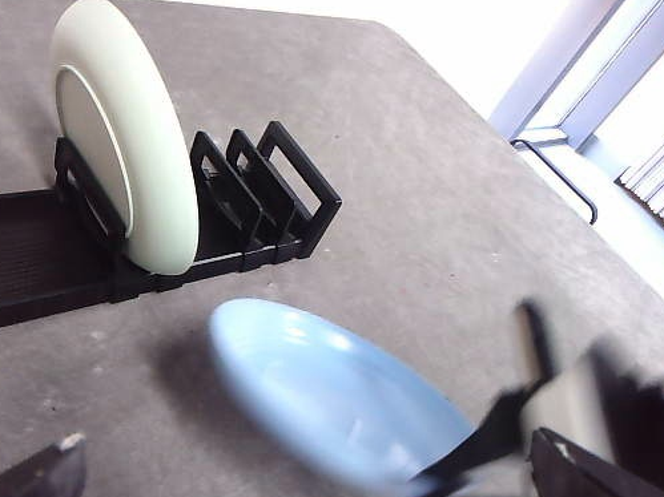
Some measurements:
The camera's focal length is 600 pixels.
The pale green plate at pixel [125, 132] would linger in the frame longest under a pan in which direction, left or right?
Left.
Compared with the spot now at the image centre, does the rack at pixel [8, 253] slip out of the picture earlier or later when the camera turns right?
Earlier.
